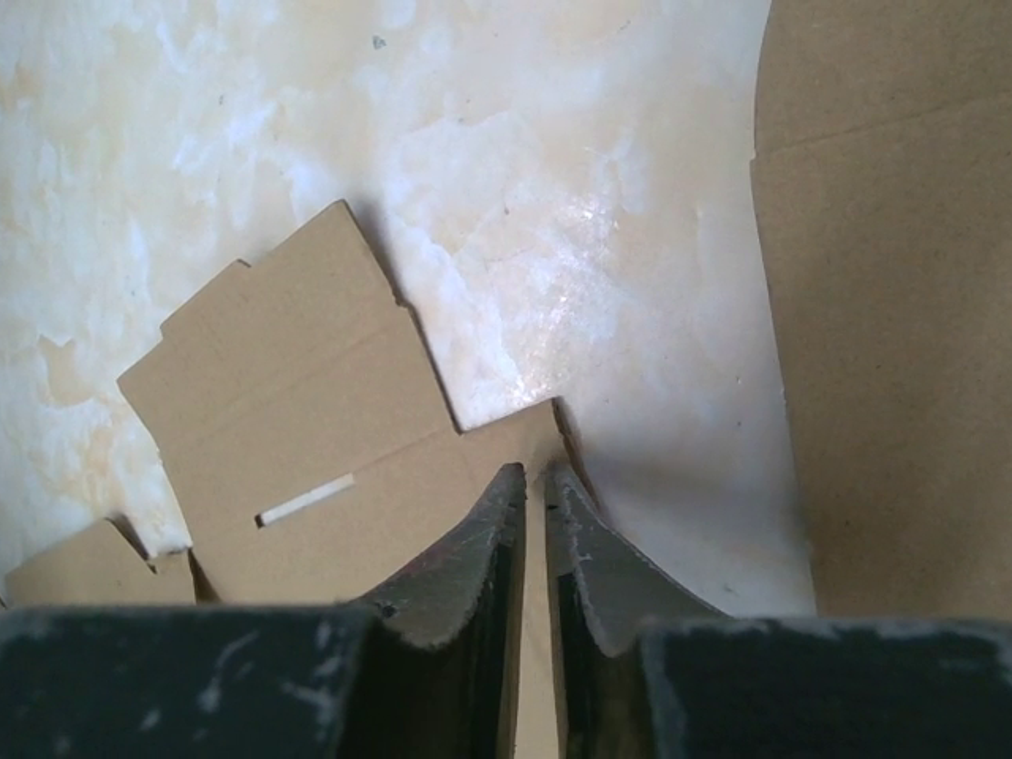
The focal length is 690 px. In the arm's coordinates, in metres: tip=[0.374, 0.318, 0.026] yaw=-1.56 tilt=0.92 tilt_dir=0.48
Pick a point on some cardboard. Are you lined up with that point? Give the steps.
Cardboard: pixel (990, 166)
Spot straight below the gripper: (556, 471)
Gap right in the picture: about 0.082 m
Gap up in the picture: about 0.058 m
Picture right, in the arm's axes = (cos(yaw), sin(yaw)) = (cos(-1.56), sin(-1.56)) = (0.011, -1.000)
Picture up, in the arm's axes = (-sin(yaw), cos(yaw)) = (1.000, 0.011)
Move = gap right * picture right + gap up * picture up = 0.082 * (0.011, -1.000) + 0.058 * (1.000, 0.011) = (0.059, -0.081) m
Target = tip + move = (0.374, 0.318) + (0.059, -0.081) = (0.433, 0.237) m
Length of the move = sqrt(0.059^2 + (-0.081)^2) = 0.100 m
Lined up (within 0.02 m)? 0.100 >= 0.02, so no
